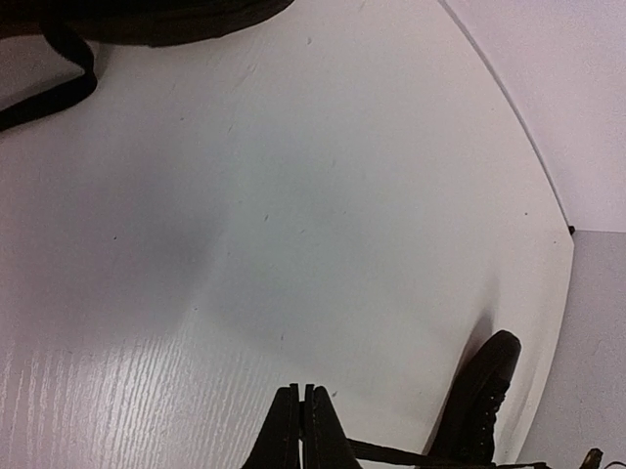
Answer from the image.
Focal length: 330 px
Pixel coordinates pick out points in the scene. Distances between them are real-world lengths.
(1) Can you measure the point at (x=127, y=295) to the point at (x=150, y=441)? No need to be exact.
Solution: 3 inches
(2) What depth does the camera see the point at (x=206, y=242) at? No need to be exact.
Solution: 6 inches
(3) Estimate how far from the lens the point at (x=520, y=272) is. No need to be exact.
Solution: 16 inches
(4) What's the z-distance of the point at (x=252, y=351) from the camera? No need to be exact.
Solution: 7 inches
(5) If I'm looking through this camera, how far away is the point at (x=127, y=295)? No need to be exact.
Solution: 5 inches
